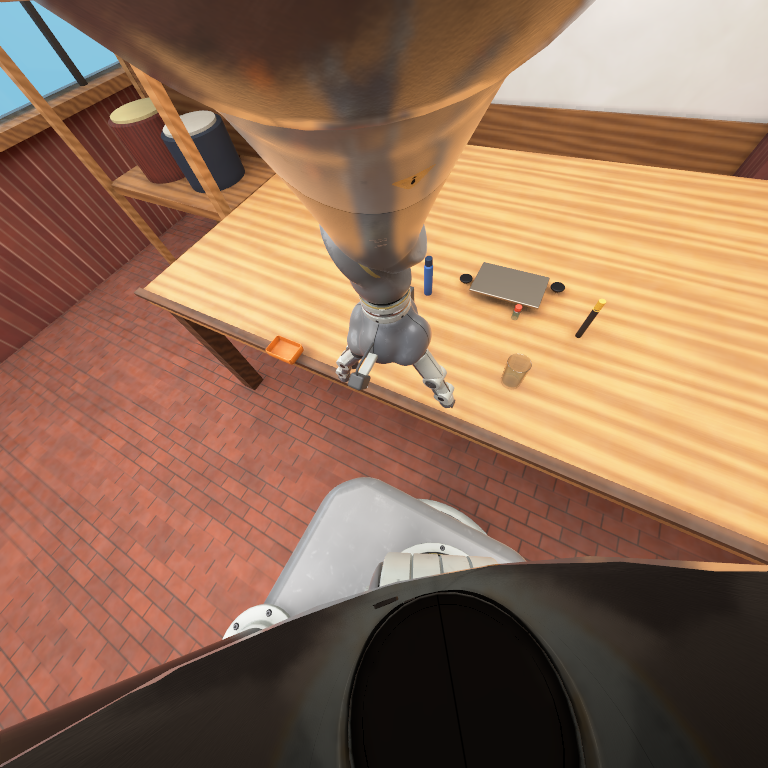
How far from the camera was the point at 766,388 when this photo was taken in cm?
70.7

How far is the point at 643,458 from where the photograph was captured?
661mm

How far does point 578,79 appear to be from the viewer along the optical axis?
209.2 cm

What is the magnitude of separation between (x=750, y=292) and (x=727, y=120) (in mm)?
2137

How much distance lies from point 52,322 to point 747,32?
4.635m

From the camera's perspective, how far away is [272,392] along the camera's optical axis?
170.4 centimetres

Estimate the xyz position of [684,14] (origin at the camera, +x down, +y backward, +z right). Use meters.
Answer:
(-2.067, -1.712, 1.681)

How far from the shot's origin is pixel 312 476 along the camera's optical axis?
1447 mm

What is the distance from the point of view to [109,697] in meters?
0.168

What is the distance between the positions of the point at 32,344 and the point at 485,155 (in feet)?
10.011

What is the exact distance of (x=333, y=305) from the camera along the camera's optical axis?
0.985 metres

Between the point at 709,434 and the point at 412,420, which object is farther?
the point at 412,420

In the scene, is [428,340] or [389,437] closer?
[428,340]

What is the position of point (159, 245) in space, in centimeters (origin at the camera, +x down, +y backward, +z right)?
(-95.8, -211.6, -155.3)

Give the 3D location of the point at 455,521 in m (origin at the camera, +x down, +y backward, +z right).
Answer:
(0.172, -0.383, 0.090)

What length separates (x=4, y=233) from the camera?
186.2 cm

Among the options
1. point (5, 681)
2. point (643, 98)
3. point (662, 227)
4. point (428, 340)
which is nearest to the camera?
point (428, 340)

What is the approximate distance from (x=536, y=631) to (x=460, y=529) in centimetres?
25.6

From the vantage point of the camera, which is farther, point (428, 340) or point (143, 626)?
point (143, 626)

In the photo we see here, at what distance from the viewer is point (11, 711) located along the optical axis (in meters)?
1.133

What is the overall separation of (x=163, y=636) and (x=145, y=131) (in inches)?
90.10

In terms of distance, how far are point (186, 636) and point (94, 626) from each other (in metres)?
0.408

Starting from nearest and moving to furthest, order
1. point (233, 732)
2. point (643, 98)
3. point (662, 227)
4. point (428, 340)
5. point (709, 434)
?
point (233, 732) < point (428, 340) < point (709, 434) < point (662, 227) < point (643, 98)
